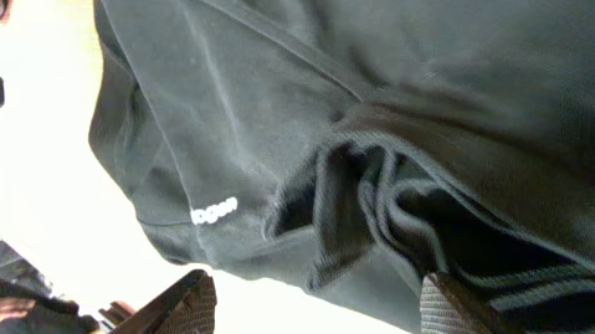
Distance and direction, both horizontal and vertical, from the gripper's aim to the grey garment @ x=426, y=85? A rough figure will do. Approximately 4 centimeters to the right and 3 centimeters up.
The grey garment @ x=426, y=85: how far in front of the fingers, along the direction the hand points? A rough figure will do. 8 centimeters along the approach axis.
